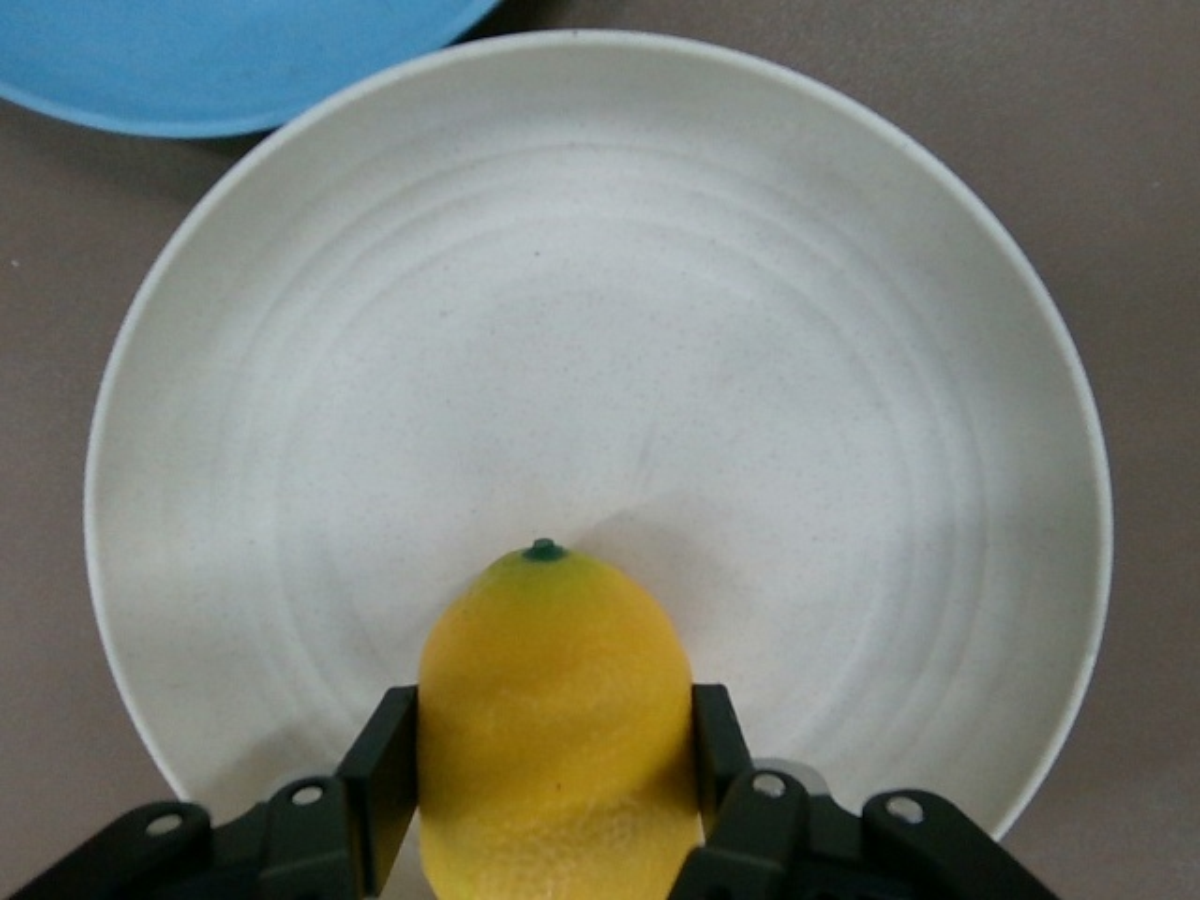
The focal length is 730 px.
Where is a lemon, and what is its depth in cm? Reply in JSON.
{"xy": [550, 724], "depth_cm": 12.8}
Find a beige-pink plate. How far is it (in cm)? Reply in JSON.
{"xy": [750, 375], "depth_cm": 16.9}
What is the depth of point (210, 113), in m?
0.151
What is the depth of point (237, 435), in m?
0.168
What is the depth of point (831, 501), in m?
0.171
